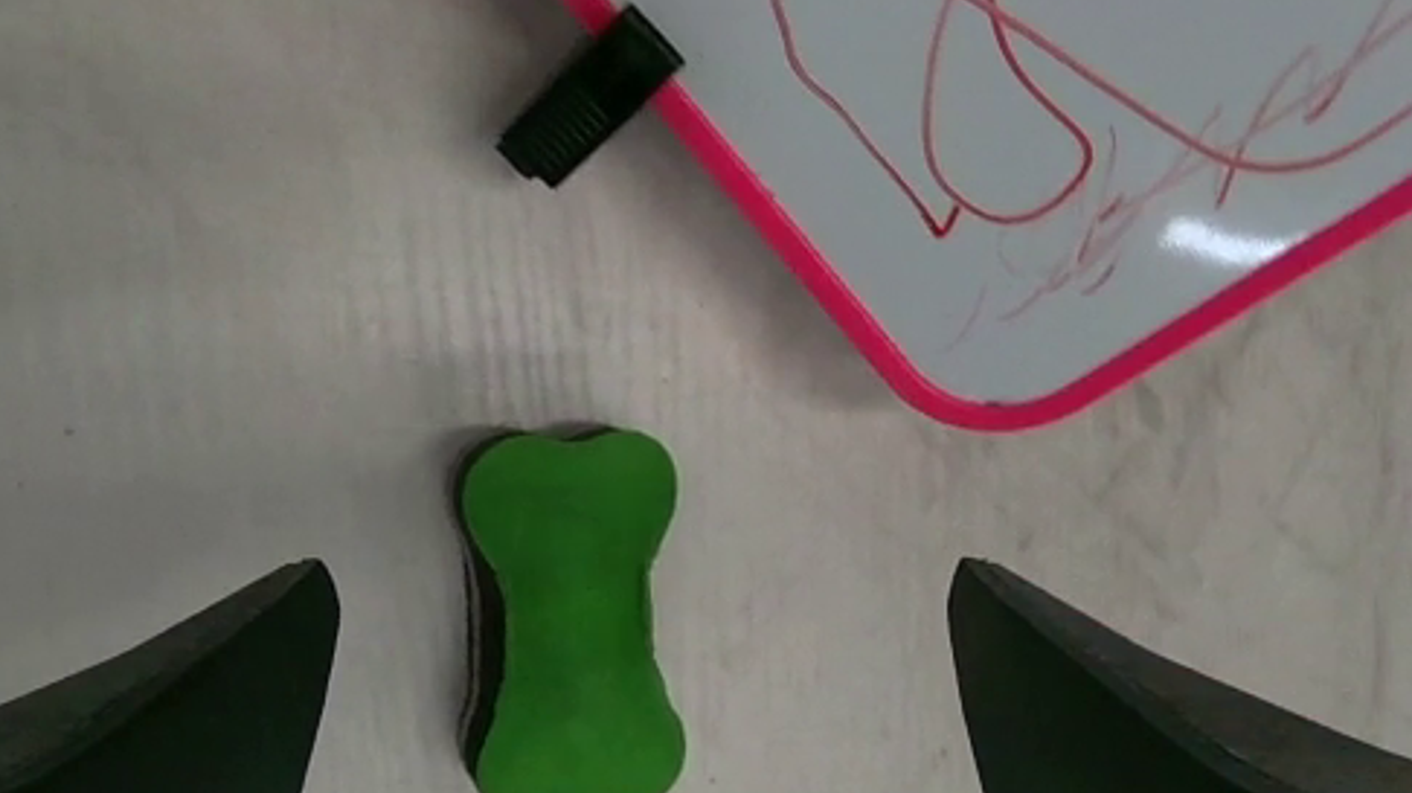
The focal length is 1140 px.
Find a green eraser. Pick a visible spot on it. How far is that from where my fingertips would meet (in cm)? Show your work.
Where the fingertips would meet: at (639, 585), depth ≈ 14.9 cm
Green eraser: at (567, 625), depth ≈ 20.2 cm
Forward = object depth − fingertip depth = 20.2 − 14.9 = 5.3 cm
Right of the fingertips ≈ -1.3 cm
Down from the fingertips ≈ 1.3 cm
Distance = √(forward² + right² + down²) = √(5.3² + (-1.3)² + 1.3²) = 5.6 cm
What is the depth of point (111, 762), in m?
0.090
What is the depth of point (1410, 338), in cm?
29.0
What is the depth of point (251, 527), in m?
0.200
